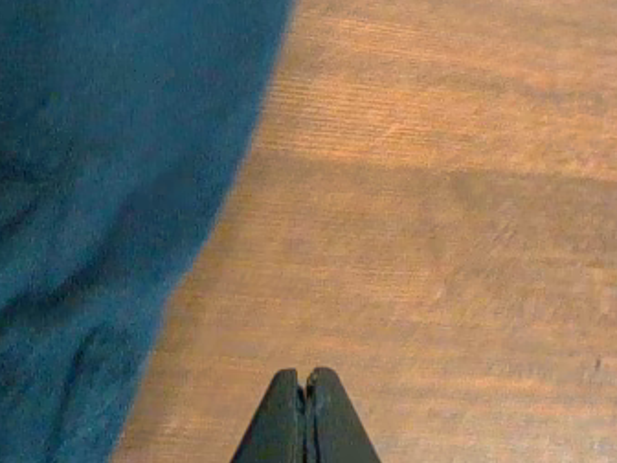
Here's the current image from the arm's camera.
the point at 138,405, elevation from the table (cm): 0.0
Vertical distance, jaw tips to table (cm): 12.0
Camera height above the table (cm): 22.0
